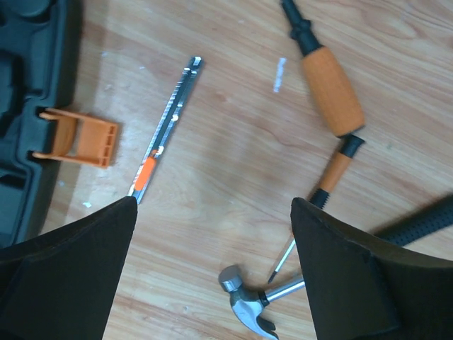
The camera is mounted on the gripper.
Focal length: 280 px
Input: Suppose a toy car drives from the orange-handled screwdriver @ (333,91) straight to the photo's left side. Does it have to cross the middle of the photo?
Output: Yes
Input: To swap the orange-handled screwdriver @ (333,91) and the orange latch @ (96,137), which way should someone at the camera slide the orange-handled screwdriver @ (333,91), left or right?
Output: Left
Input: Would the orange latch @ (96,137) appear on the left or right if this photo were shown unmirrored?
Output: Left
